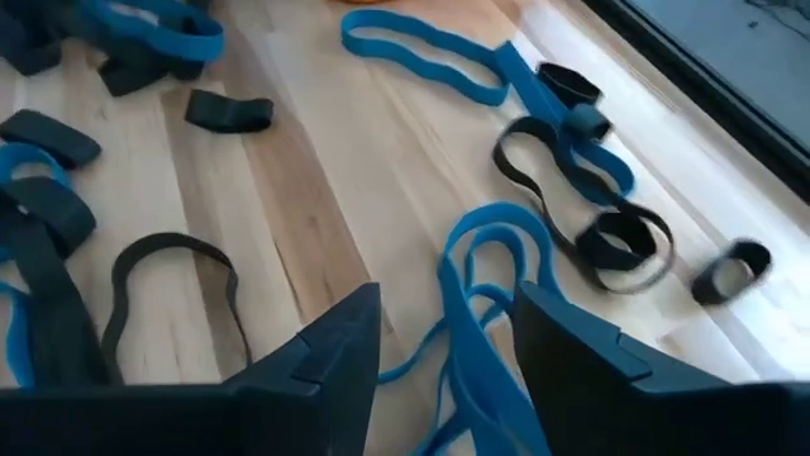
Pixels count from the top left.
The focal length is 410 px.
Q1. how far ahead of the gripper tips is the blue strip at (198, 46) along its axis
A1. 0.209 metres.

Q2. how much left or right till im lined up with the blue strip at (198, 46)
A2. Around 0.158 metres to the left.

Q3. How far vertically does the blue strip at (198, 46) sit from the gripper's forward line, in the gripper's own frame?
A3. Shift 0.074 metres up to line up.

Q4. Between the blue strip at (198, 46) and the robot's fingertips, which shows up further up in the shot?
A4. The blue strip at (198, 46) is further up in the shot.

